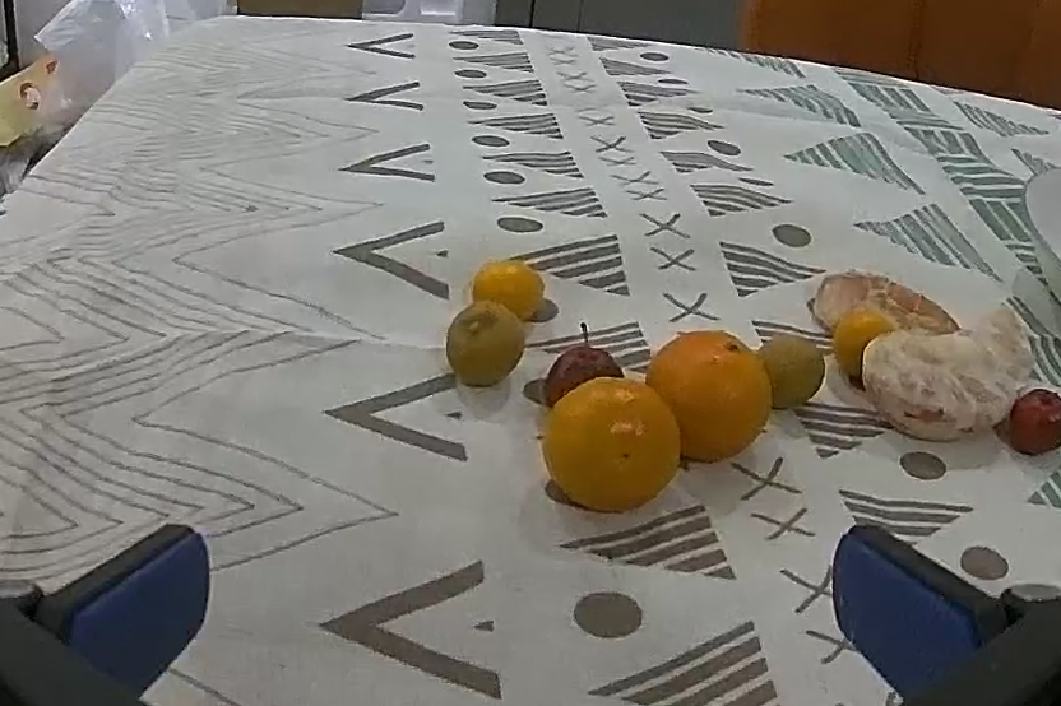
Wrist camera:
Which way should the camera turn, right or left, for the small red fruit at pixel (1041, 421) to still be visible after whatever is at the centre of the current view has left the frame?
Answer: right
If the robot clears objects from left to right in the image, which does it pick first, the small greenish-brown fruit at pixel (487, 339) or the small red fruit at pixel (1041, 421)?
Answer: the small greenish-brown fruit
Someone named the side of the orange at pixel (708, 374) that the small greenish-brown fruit at pixel (487, 339) is on and got it right. Which side did they name, left or right?
Answer: left
